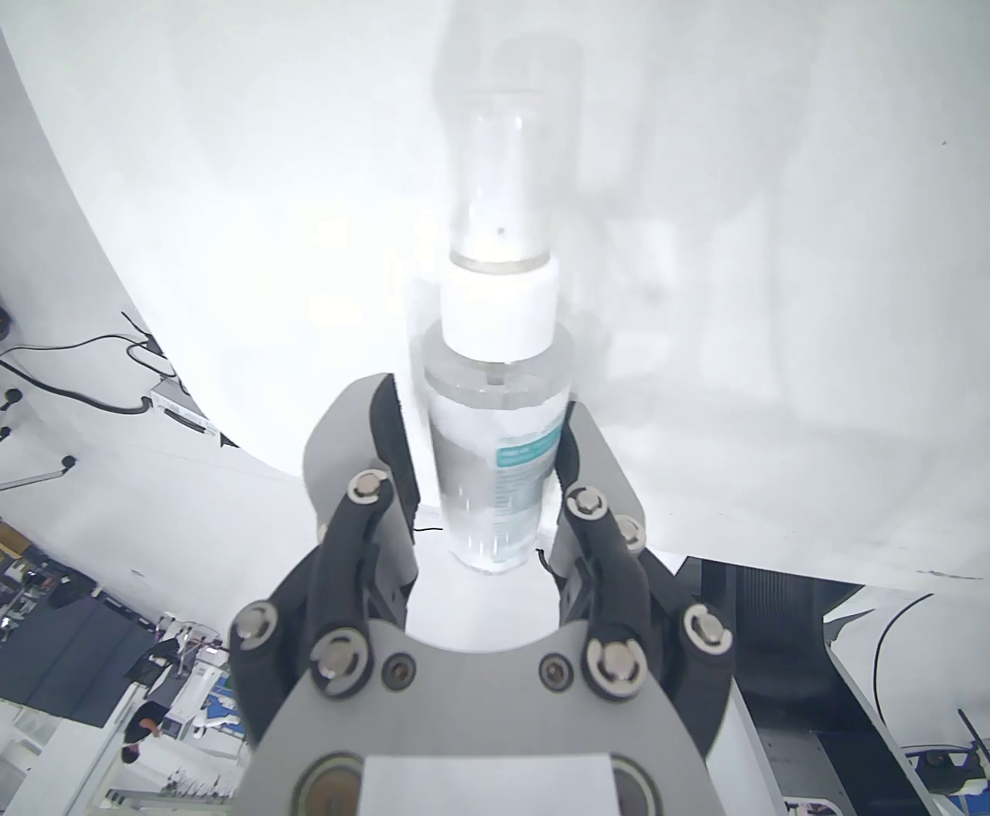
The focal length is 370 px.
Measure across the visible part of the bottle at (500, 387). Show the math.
Actual span ~ 13.9 cm
Edges: (473, 98), (518, 565)
Span in the image = sqrt((518 - 473)**2 + (565 - 98)**2) = 469 px
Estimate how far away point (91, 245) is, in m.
0.876
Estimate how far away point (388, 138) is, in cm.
8.1
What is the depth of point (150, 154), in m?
0.092
